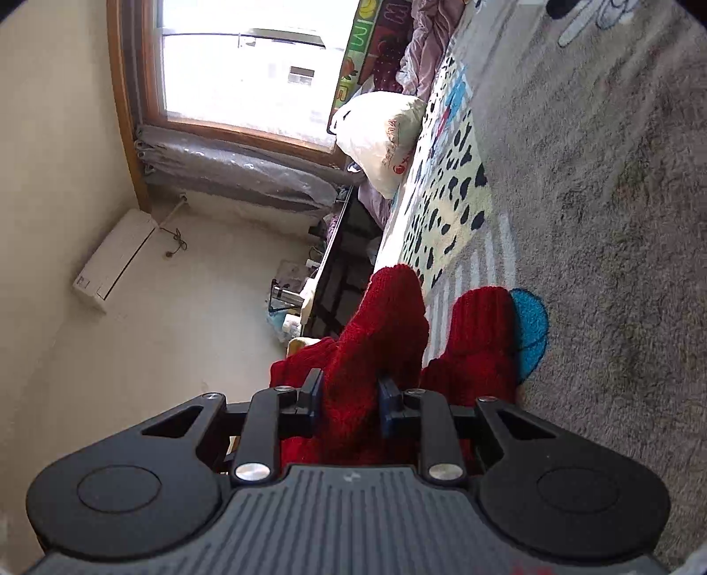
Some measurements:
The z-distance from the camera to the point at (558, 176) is 15 cm.
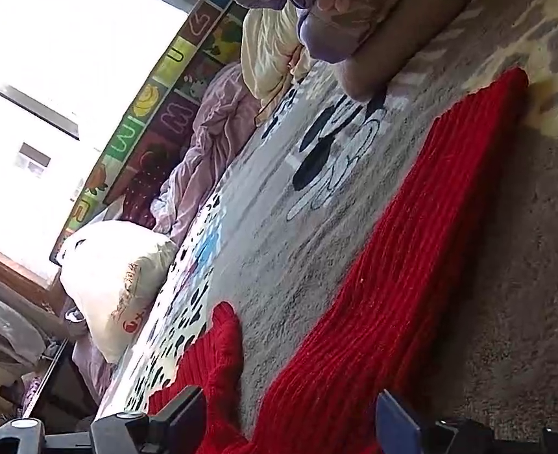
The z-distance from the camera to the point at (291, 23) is 97 cm.
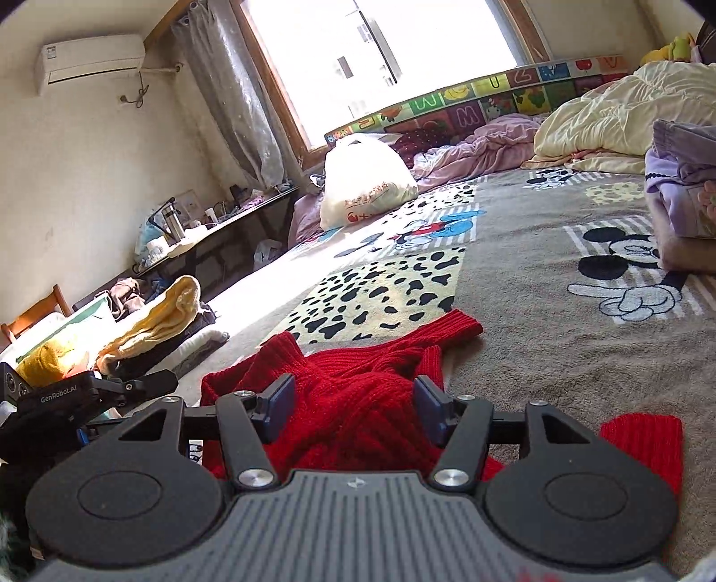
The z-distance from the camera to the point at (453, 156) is 117 cm.
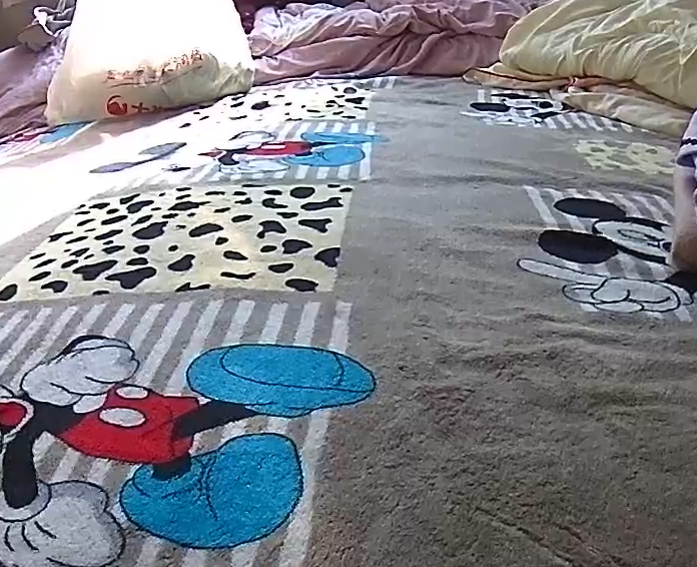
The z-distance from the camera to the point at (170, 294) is 57 cm.
